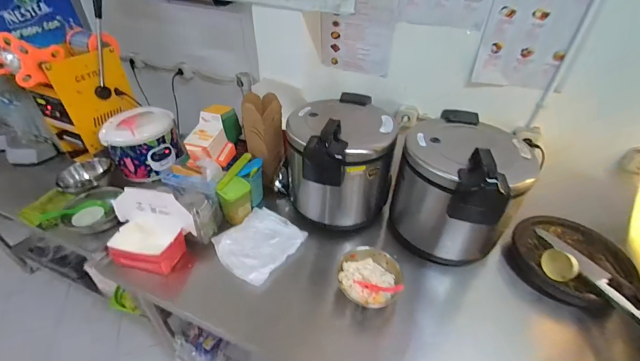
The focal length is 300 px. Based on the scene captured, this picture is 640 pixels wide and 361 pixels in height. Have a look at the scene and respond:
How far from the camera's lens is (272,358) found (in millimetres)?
1226

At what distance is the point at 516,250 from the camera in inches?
38.50

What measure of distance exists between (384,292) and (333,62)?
3.059ft

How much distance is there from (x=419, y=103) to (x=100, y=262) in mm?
1289

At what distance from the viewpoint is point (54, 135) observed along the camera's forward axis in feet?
4.254

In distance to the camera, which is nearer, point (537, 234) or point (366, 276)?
point (366, 276)

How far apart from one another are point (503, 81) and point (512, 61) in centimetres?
6.6

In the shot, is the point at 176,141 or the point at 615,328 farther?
the point at 176,141

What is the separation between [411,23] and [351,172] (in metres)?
0.603

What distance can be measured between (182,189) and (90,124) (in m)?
0.493

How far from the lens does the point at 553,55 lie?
0.936m

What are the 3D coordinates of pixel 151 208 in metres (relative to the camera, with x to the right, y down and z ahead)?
(-0.536, 0.088, 0.972)

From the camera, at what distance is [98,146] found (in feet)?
4.077

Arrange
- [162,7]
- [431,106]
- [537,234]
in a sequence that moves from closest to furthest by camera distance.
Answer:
[537,234], [431,106], [162,7]

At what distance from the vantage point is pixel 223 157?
1.162 metres

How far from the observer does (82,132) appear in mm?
1183

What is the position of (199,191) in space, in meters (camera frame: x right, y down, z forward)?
(-0.435, 0.038, 1.098)

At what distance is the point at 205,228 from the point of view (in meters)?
1.028

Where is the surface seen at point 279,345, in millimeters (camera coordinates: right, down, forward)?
(-162, 669, 1232)

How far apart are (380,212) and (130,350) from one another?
53.76 inches

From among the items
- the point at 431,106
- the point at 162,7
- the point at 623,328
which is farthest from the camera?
the point at 162,7

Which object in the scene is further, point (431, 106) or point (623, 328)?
point (431, 106)

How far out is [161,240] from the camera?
0.968 metres
